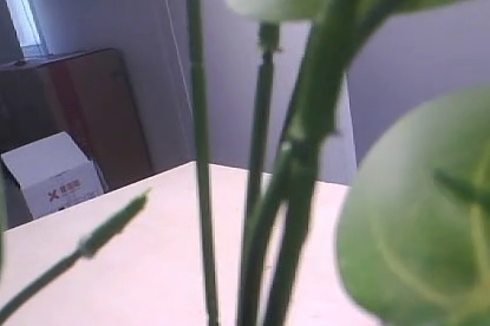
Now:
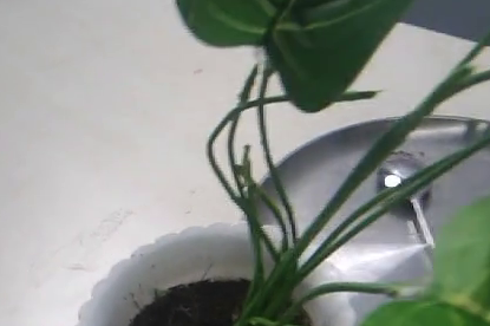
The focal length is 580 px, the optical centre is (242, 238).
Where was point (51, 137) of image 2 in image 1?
[100, 310]
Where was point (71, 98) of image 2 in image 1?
[131, 268]
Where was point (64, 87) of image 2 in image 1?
[126, 257]
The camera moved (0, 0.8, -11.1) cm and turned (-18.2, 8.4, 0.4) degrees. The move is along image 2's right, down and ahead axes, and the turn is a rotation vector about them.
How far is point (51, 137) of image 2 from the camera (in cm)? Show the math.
In image 1: (100, 310)
Lens distortion: small
Without the rotation = (100, 310) rotated by (18.2, -8.4, -0.4) degrees = (3, 124)
Parallax in x = 3 - 51 = -48 px
Pixels from centre = 3 - 242 = -239 px
Depth = (focal length × move right - pixels from centre × move ahead) / parallax = (580 × 0 - (-239) × (-11.1)) / (-48) = (0 - 2652.9) / (-48) = -2652.9 / (-48) = 55.3 cm
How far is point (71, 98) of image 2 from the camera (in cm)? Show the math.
In image 1: (131, 268)
Lens distortion: small
Without the rotation = (131, 268) rotated by (18.2, -8.4, -0.4) degrees = (33, 78)
Parallax in x = 33 - 71 = -38 px
Pixels from centre = 33 - 242 = -209 px
Depth = (focal length × move right - pixels from centre × move ahead) / parallax = (580 × 0 - (-209) × (-11.1)) / (-38) = (0 - 2319.9) / (-38) = -2319.9 / (-38) = 61.1 cm
